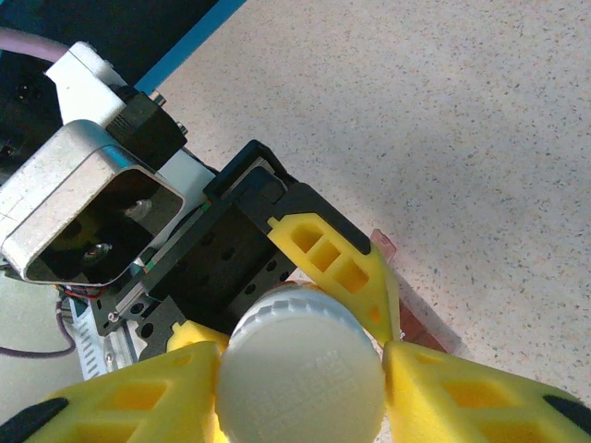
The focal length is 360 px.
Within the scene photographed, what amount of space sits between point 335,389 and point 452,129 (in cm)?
34.6

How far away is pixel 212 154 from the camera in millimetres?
502

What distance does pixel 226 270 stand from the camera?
169 mm

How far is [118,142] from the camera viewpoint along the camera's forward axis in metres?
0.103

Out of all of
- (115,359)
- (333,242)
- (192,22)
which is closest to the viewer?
(333,242)

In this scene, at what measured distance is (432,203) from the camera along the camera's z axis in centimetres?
34.9

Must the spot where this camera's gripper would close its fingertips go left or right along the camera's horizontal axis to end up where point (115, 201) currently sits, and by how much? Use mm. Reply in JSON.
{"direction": "left", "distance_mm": 54}

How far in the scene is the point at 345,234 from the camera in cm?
13.5

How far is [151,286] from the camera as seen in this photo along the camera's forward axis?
5.75 inches

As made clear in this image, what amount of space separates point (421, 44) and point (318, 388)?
0.435 m

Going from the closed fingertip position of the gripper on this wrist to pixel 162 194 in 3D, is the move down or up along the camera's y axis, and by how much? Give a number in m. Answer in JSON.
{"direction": "up", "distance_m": 0.045}

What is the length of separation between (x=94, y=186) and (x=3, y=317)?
2.284ft

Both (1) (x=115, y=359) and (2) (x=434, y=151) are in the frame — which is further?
(1) (x=115, y=359)

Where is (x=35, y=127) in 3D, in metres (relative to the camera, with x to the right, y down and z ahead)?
(-0.113, -0.042, 0.154)

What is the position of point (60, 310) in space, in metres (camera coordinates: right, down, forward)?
(-0.346, 0.125, 0.523)

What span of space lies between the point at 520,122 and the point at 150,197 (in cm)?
35.3

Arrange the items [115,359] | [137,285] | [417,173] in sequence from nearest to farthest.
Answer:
1. [137,285]
2. [417,173]
3. [115,359]

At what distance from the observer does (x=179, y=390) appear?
0.216 ft

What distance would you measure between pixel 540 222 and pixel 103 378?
0.341 meters

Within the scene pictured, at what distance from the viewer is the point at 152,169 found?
4.68 inches

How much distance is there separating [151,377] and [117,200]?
0.055 m

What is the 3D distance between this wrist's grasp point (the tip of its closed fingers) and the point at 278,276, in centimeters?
9.6

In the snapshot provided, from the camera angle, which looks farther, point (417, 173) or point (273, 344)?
point (417, 173)

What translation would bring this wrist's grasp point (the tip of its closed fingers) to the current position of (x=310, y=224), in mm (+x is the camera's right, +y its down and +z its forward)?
(4, -35, 47)

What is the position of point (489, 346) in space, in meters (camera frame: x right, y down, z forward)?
(0.157, 0.099, 0.291)

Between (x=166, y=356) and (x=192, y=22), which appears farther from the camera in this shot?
(x=192, y=22)

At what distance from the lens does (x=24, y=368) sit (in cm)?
53.5
